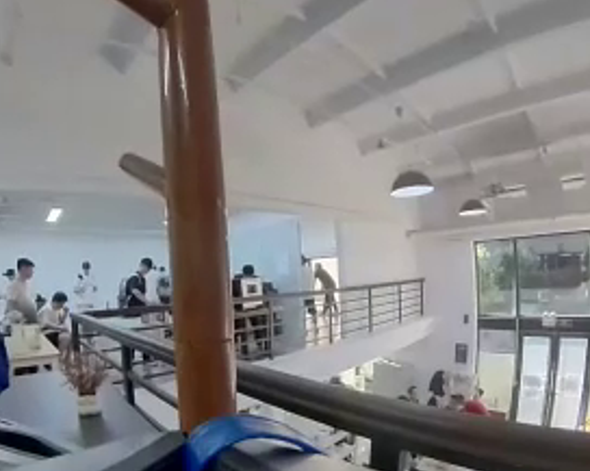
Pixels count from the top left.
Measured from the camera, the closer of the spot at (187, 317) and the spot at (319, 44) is the spot at (187, 317).
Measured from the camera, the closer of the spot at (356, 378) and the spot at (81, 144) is the spot at (81, 144).
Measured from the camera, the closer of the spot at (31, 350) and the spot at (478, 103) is the spot at (31, 350).
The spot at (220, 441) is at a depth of 0.08 m.
